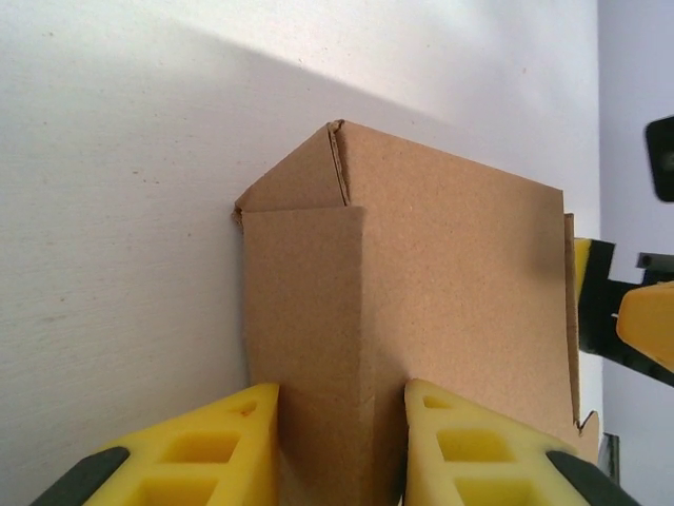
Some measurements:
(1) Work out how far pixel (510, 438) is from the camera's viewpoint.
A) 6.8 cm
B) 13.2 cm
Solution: A)
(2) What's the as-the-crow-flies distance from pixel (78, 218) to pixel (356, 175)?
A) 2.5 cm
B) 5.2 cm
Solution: B)
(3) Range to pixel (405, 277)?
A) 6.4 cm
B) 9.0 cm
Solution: B)
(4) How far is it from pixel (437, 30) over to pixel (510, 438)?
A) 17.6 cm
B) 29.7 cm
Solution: A)
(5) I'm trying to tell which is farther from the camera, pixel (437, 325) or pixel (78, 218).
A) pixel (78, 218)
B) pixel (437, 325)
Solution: B)
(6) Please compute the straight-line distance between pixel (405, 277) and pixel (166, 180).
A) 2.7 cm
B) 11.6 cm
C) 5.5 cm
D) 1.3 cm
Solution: C)
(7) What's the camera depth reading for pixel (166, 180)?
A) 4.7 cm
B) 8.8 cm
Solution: B)
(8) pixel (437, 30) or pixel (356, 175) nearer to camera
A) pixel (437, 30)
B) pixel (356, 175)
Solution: B)
